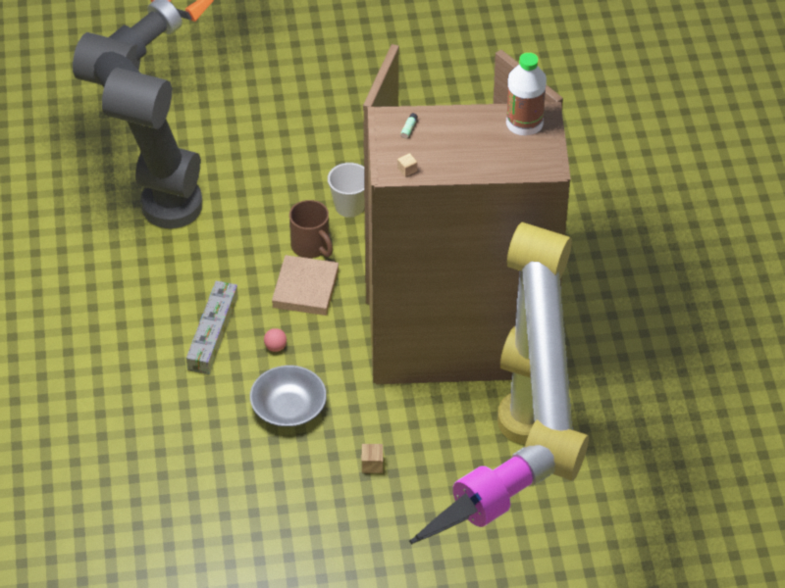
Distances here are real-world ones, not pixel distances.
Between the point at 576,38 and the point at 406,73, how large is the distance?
37.3cm

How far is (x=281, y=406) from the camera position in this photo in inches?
165.36

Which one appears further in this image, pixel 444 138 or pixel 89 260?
pixel 89 260

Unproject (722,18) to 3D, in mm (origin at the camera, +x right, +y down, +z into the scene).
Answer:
(700, -585, 4876)

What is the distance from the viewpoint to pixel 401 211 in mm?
3878

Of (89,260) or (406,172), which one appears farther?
(89,260)

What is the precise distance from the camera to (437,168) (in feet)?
12.654

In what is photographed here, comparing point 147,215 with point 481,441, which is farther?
point 147,215

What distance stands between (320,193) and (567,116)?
54.4cm

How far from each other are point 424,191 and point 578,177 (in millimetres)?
800

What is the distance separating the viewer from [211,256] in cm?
444.0

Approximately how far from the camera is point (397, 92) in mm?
4129

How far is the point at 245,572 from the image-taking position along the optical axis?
397.1 cm

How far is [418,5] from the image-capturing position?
4.900m

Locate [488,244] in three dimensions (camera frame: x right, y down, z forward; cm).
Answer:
(16.4, -8.5, 395.2)

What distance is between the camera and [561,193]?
3.861m

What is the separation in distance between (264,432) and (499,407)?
42.9 cm
